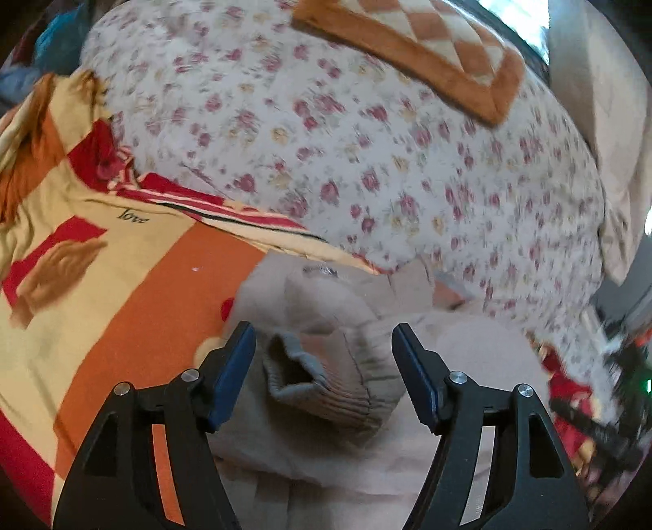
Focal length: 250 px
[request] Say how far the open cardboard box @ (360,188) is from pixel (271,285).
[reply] I don't see any open cardboard box in this image.
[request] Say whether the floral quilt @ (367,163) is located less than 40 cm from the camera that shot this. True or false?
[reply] True.
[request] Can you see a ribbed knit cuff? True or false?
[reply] True.
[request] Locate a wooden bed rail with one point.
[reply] I don't see the wooden bed rail anywhere in the frame.
